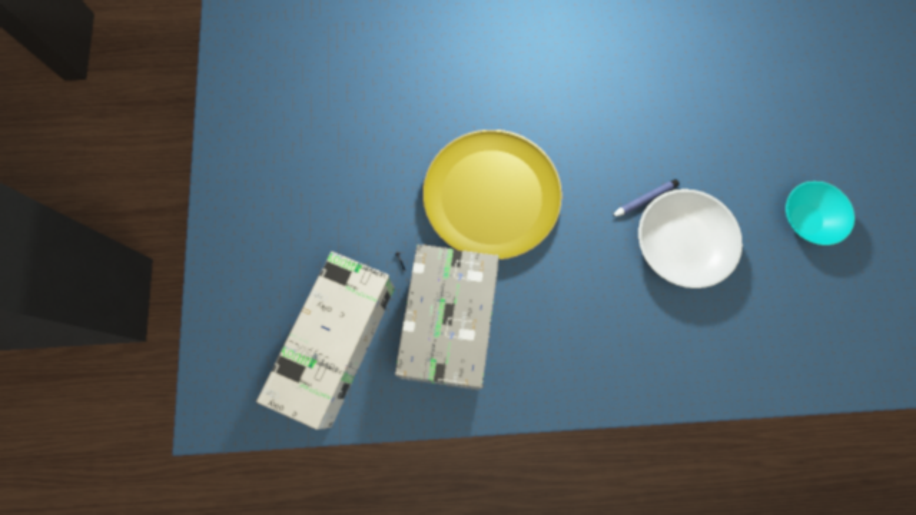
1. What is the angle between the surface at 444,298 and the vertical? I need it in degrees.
90
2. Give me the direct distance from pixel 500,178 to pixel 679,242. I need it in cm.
31.8
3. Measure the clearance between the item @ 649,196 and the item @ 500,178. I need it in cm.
9.2
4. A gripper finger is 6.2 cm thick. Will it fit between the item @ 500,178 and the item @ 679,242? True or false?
True
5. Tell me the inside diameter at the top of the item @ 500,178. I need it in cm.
22.7
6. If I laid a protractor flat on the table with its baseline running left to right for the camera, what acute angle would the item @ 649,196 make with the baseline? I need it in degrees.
28
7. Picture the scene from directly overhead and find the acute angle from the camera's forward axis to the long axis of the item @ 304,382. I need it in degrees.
22
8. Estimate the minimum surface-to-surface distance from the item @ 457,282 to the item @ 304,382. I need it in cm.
3.4
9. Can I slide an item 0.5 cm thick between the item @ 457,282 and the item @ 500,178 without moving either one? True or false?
True
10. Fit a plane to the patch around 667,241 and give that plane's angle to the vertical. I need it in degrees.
90
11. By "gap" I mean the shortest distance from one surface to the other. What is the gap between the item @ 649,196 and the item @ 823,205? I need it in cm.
17.0
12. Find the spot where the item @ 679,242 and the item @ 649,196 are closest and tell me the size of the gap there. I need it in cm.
1.9
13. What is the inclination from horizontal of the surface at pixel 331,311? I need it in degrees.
0
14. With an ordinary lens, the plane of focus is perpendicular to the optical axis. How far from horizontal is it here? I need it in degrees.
15
